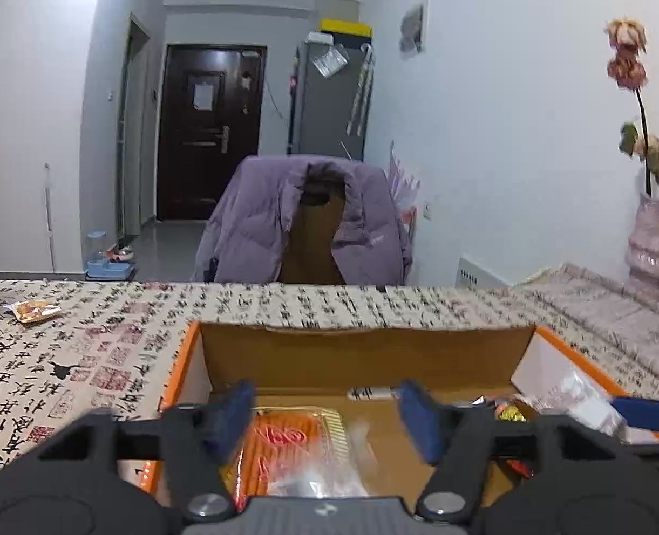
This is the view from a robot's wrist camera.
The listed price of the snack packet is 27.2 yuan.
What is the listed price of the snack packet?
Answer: The listed price is 27.2 yuan.
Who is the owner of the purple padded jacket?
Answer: The photo does not indicate who owns the jacket.
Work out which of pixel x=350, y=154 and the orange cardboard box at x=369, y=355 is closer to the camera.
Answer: The orange cardboard box at x=369, y=355.
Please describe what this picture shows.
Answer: The picture shows an open cardboard box containing packaged items on a table with a printed cloth, with gripper parts in the foreground and a purple padded jacket draped over a chair, a grey cabinet and a dark door in the background.
